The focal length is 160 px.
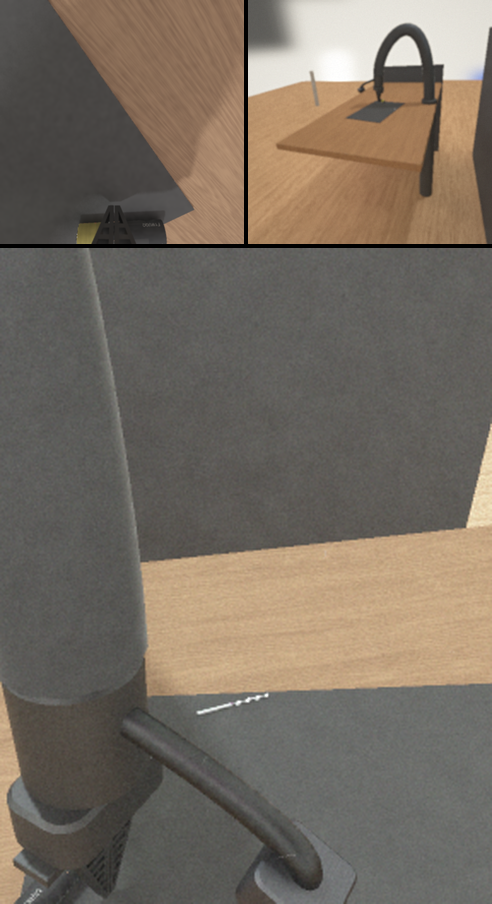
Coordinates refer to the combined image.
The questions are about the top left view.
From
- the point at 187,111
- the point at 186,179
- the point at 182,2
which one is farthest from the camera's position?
the point at 186,179

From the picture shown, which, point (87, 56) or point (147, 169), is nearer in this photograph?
point (87, 56)

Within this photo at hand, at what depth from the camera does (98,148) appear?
104 millimetres

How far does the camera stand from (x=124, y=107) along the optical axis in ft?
0.318

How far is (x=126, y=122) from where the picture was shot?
3.88 inches

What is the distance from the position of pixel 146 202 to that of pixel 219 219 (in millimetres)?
73

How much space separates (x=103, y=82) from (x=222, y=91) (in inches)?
2.71

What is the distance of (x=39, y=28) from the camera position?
0.075 m

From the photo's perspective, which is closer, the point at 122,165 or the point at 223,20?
the point at 223,20

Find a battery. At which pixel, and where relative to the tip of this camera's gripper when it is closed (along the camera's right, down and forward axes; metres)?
(137, 228), offset (0.017, 0.017, 0.005)

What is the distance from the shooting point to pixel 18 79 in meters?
0.083

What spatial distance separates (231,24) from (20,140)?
13.1 centimetres

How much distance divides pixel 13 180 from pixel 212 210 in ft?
0.514

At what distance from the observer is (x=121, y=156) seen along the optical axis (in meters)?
0.108

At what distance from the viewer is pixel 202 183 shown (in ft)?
0.418

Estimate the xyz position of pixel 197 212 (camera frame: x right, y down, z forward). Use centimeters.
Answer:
(6.3, 7.6, 14.1)

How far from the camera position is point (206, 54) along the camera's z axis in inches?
3.52

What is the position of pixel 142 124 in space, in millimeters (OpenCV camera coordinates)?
(12, 1, 103)
